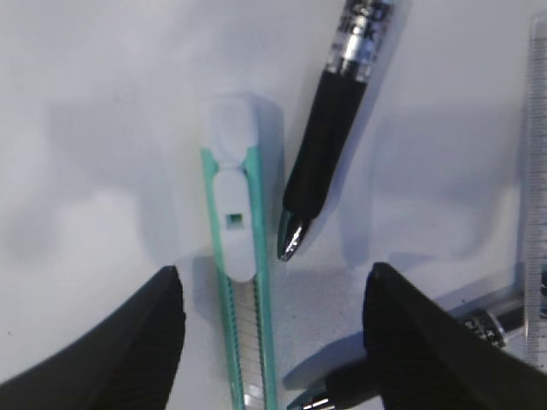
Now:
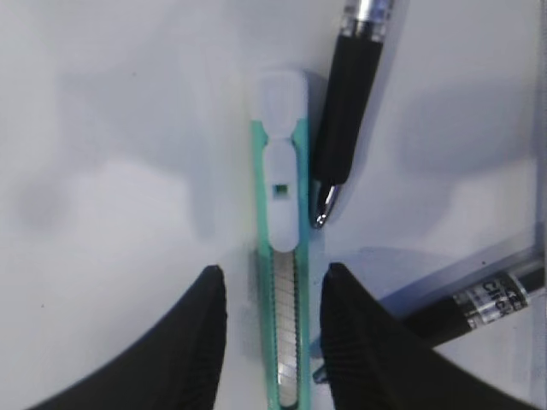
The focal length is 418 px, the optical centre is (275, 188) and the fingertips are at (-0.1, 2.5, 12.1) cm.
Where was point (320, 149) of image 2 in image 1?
[294, 181]
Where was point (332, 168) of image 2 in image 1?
[306, 200]
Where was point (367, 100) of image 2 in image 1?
[348, 136]
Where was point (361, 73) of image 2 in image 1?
[344, 110]
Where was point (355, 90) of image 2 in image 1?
[336, 126]
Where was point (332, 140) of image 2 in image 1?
[308, 173]
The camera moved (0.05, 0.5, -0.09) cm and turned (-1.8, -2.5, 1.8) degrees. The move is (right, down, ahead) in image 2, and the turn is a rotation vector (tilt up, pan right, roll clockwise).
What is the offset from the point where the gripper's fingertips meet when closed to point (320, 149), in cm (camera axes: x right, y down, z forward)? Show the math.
Same point in image 1: (294, 181)
Lens distortion: small
Without the rotation = (294, 181) rotated by (1.8, 2.5, -1.8) degrees = (312, 167)
Disparity in y = 167 - 149 = 18 px
Pixels from centre = 167 - 188 = -21 px
Depth = (focal length * move down - pixels from centre * move ahead) / disparity = (418 * 0.5 - (-21) * (-0.09)) / 18 = (209 - 1.89) / 18 = 207.11 / 18 = 11.5 cm
Right of the camera = (x - centre x) * depth / focal length = (320 - 275) * 11.5 / 418 = 1.2 cm
Down from the camera = (y - centre y) * depth / focal length = (149 - 188) * 11.5 / 418 = -1.1 cm
Offset = (right, down, depth) - fingertips = (1.2, -1.1, 11.5) - (-0.1, 2.5, 12.1) = (1.3, -3.6, -0.6) cm
Between the fingers? no
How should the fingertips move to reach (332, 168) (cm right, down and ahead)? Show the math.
Same point in image 1: (306, 200)
Lens distortion: small
Without the rotation = (306, 200) rotated by (1.8, 2.5, -1.8) degrees = (325, 186)
Disparity in y = 186 - 168 = 18 px
Pixels from centre = 186 - 188 = -2 px
Depth = (focal length * move down - pixels from centre * move ahead) / disparity = (418 * 0.5 - (-2) * (-0.09)) / 18 = (209 - 0.18) / 18 = 208.82 / 18 = 11.6 cm
Right of the camera = (x - centre x) * depth / focal length = (332 - 275) * 11.6 / 418 = 1.6 cm
Down from the camera = (y - centre y) * depth / focal length = (168 - 188) * 11.6 / 418 = -0.6 cm
Offset = (right, down, depth) - fingertips = (1.6, -0.6, 11.6) - (-0.1, 2.5, 12.1) = (1.7, -3.1, -0.5) cm
Between the fingers? no
